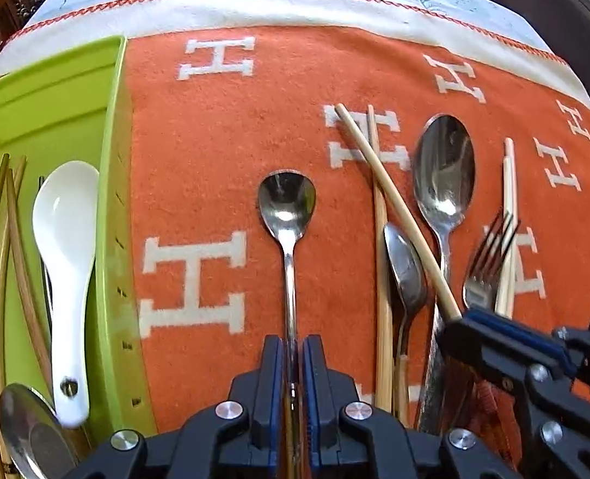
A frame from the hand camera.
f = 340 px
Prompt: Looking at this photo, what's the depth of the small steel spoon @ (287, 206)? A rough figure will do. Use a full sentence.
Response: Judging by eye, the small steel spoon @ (287, 206) is 152 mm from the camera.

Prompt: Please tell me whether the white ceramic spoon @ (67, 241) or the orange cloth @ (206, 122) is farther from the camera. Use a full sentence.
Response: Of the white ceramic spoon @ (67, 241) and the orange cloth @ (206, 122), the one with the larger depth is the orange cloth.

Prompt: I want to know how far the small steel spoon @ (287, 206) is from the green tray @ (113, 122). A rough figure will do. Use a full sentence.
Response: The distance separating the small steel spoon @ (287, 206) and the green tray @ (113, 122) is roughly 84 mm.

